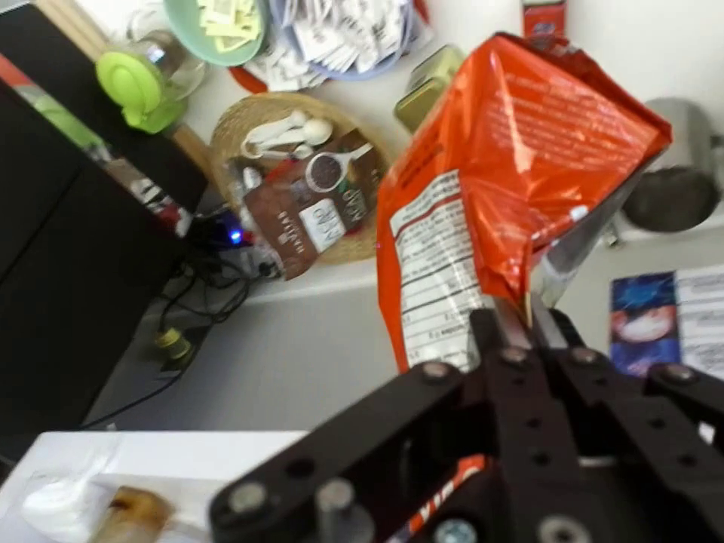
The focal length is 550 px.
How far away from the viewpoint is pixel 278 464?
0.093 metres

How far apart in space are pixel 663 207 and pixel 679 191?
2.3 centimetres

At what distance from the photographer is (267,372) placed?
813 millimetres

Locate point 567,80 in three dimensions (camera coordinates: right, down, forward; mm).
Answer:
(59, -55, 156)

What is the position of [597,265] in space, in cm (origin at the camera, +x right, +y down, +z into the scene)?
(27.1, -0.7, 61.5)

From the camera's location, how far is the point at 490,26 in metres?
0.604

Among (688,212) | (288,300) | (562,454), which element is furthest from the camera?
(288,300)

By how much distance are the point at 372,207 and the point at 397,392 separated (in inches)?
25.98

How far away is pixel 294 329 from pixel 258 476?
0.768 meters

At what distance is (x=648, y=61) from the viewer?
0.576 metres

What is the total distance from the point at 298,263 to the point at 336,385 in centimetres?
16.7

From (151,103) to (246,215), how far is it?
175 millimetres

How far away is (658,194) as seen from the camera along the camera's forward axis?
53.8cm

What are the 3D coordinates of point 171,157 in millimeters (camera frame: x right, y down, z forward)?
(-272, -163, 827)

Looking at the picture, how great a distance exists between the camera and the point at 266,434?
420mm

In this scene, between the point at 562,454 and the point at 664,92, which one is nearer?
the point at 562,454

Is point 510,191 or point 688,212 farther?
point 688,212

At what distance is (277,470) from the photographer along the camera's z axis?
9.2 cm

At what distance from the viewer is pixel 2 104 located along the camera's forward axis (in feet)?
2.178

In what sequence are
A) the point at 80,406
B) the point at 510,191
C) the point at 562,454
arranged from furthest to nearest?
the point at 80,406, the point at 510,191, the point at 562,454

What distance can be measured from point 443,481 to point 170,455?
15.83 inches

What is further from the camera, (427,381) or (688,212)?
(688,212)

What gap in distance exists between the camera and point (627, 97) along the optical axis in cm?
15.6
